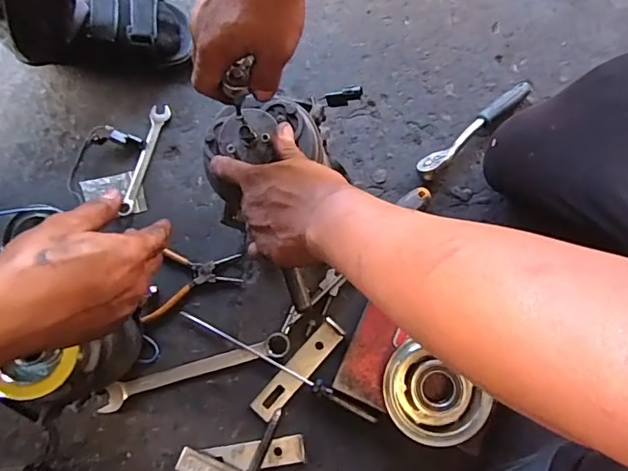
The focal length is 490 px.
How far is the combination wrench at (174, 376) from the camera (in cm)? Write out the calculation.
Opposite edges: (99, 409), (268, 345)
Physical span across the view ~ 23.5 cm
Apparent span = sqrt((268 - 99)**2 + (409 - 345)**2) = 181 px
Depth = focal length * physical span / apparent span = 490 * 23.5 / 181 = 63.6 cm
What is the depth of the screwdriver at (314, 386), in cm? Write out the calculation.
Opposite edges: (179, 312), (376, 418)
Physical span across the view ~ 28.4 cm
Apparent span = sqrt((376 - 179)**2 + (418 - 312)**2) = 224 px
Depth = focal length * physical span / apparent span = 490 * 28.4 / 224 = 62.1 cm
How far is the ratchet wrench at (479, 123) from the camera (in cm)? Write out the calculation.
Opposite edges: (419, 173), (530, 83)
Physical span across the view ~ 20.0 cm
Apparent span = sqrt((530 - 419)**2 + (173 - 83)**2) = 143 px
Depth = focal length * physical span / apparent span = 490 * 20.0 / 143 = 68.5 cm
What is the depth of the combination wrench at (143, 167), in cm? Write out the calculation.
Opposite edges: (164, 105), (127, 215)
Physical span across the view ~ 16.5 cm
Apparent span = sqrt((164 - 127)**2 + (215 - 105)**2) = 116 px
Depth = focal length * physical span / apparent span = 490 * 16.5 / 116 = 69.7 cm
